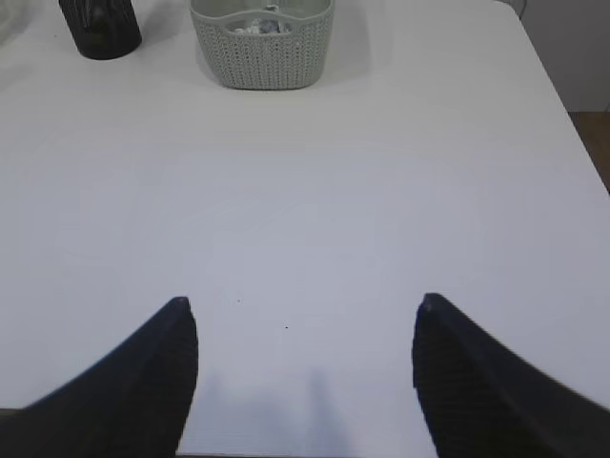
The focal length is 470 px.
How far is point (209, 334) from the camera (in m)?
0.360
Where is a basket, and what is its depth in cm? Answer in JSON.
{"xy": [287, 59], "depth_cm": 49.9}
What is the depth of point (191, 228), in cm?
42.1
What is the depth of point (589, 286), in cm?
38.1
